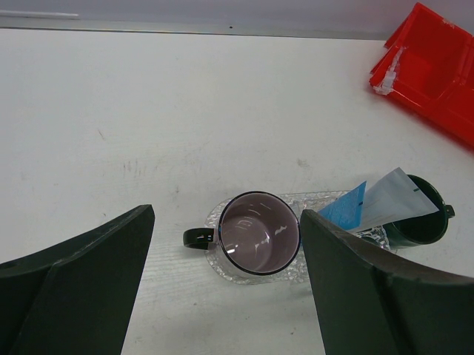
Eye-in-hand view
(1) Relative to my gripper, is the mauve cup at (255,236) on the left or the right?
Solution: Right
(2) Say whether the arm needs to shift left or right to align with the dark green mug.
Solution: Right
(3) Is the dark green mug beyond where the jaws end up after a 10 inches advance along their pointing direction?
Solution: No
